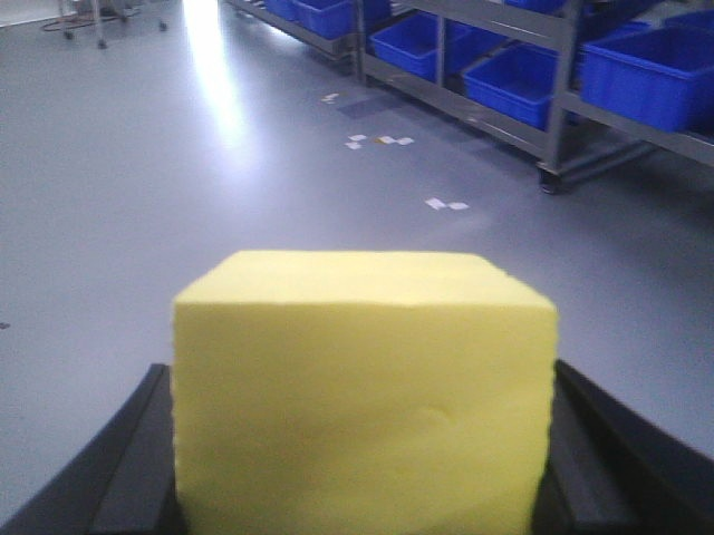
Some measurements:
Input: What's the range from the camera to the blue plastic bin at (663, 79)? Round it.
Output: about 1.47 m
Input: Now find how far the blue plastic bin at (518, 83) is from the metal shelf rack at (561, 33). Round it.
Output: about 0.61 m
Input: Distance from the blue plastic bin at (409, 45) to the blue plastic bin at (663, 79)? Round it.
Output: about 1.55 m
